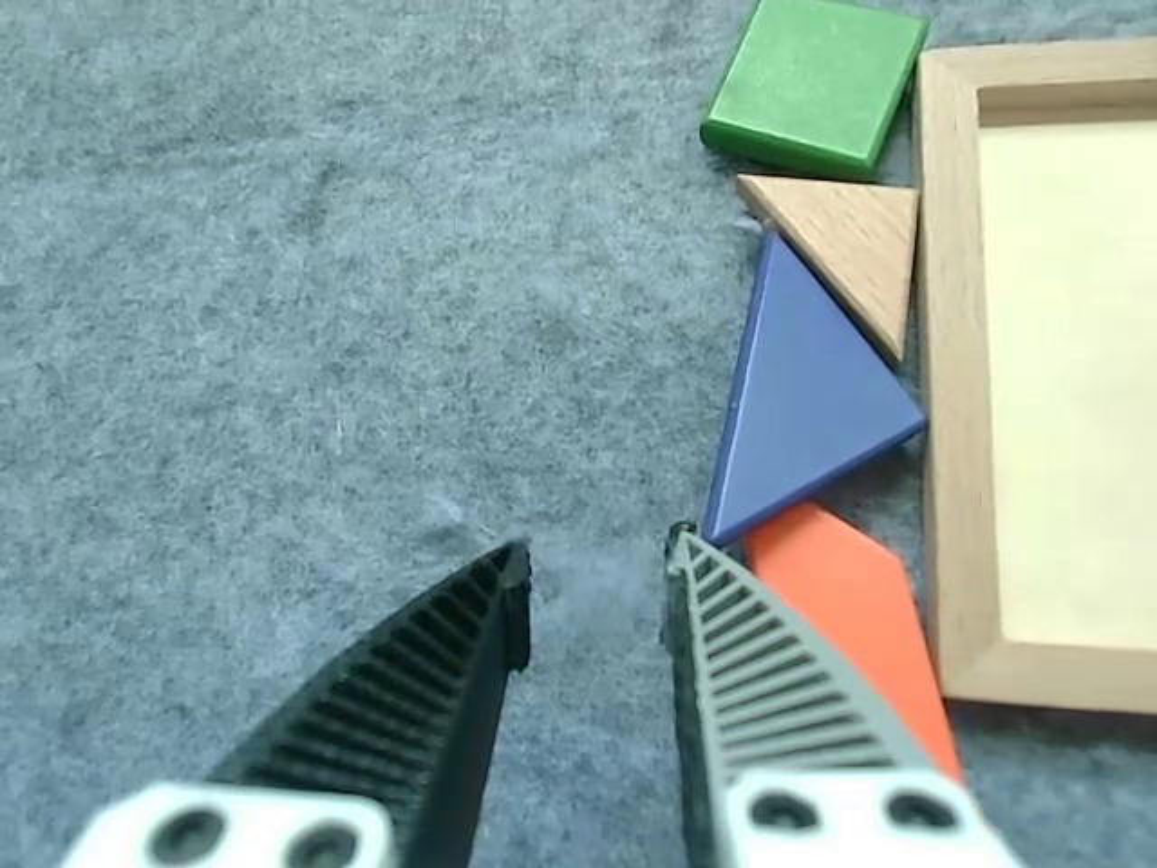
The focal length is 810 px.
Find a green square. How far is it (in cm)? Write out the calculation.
Pixel: (821, 67)
Opposite edges: (737, 52), (894, 113)
Size in pixels = sqrt((894 - 737)**2 + (113 - 52)**2) = 168 px
Physical size ~ 3.4 cm
Depth = focal length * physical size / size in pixels = 810 * 3.4 / 168 = 16.4 cm
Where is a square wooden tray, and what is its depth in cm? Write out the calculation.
Pixel: (1038, 134)
Opposite edges: (1036, 46), (1036, 704)
Size in pixels = 704 - 46 = 658 px
Physical size ~ 11.9 cm
Depth = focal length * physical size / size in pixels = 810 * 11.9 / 658 = 14.6 cm
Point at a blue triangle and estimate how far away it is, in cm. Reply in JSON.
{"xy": [818, 405], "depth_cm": 14.3}
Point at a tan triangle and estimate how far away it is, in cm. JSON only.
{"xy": [854, 230], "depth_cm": 15.2}
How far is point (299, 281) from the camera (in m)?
0.184
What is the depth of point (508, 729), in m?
0.152
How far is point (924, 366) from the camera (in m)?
0.148
